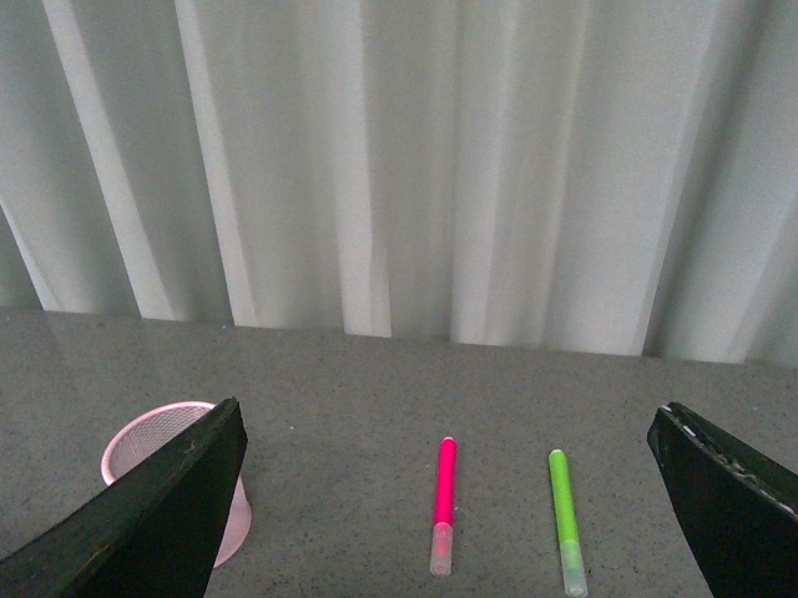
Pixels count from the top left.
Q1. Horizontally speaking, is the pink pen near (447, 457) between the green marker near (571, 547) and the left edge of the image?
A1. yes

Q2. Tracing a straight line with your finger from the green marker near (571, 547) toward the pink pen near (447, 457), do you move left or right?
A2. left

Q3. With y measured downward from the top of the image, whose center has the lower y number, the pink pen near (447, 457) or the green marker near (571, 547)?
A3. the pink pen

